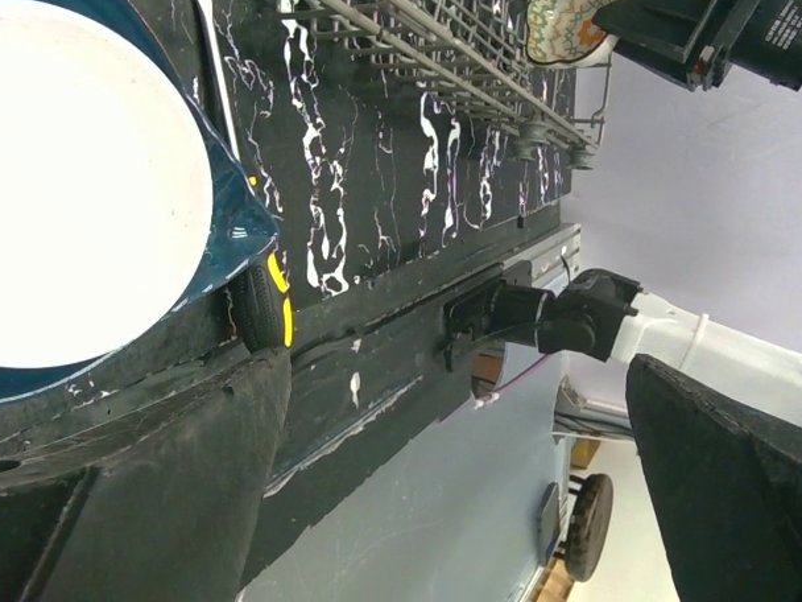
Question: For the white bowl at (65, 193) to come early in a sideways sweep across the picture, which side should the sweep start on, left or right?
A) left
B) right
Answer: A

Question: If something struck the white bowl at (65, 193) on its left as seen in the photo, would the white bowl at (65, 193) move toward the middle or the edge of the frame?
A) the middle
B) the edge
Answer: A

